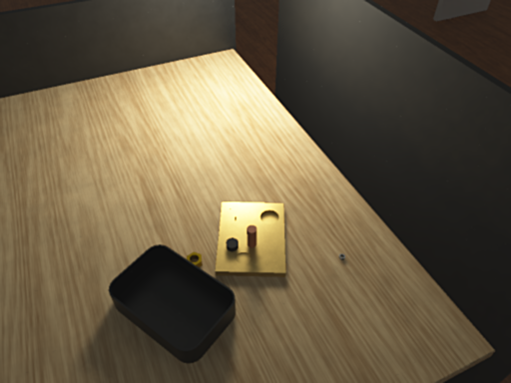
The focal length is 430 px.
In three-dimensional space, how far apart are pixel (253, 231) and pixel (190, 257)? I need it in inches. 6.0
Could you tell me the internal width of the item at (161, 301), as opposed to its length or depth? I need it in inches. 5.7
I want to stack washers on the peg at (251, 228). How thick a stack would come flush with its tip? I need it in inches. 2.1
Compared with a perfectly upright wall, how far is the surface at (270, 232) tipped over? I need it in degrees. 90
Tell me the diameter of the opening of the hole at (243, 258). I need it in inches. 1.3
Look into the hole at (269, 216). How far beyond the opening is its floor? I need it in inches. 0.4
